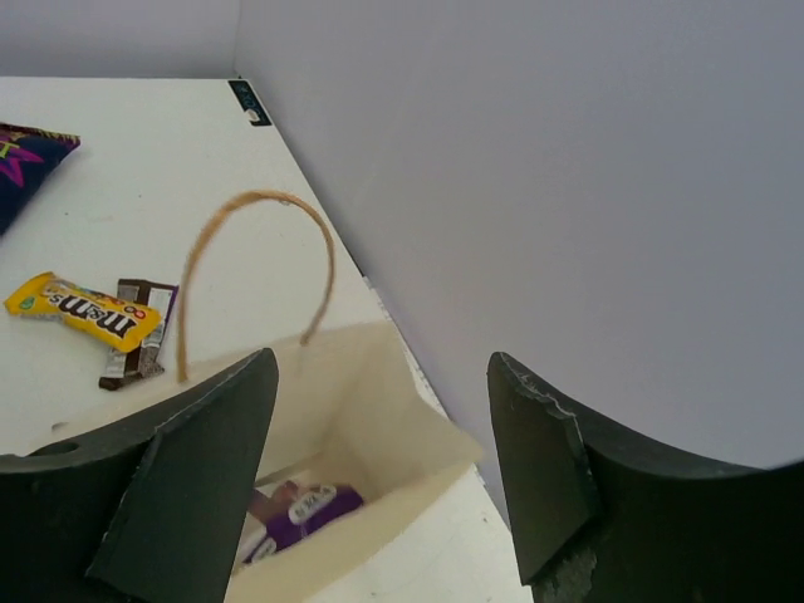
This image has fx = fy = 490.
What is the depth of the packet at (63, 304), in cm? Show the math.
Real span ≈ 13.2 cm
Edge pixels: (18, 289), (148, 332)
Apparent span = √((148 − 18)² + (332 − 289)²) = 137 px
Distance from the camera = focal length × real span / apparent span = 490 × 13.2 / 137 = 47.2 cm
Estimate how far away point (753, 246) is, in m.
0.330
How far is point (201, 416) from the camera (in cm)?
9.5
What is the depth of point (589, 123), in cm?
40.0
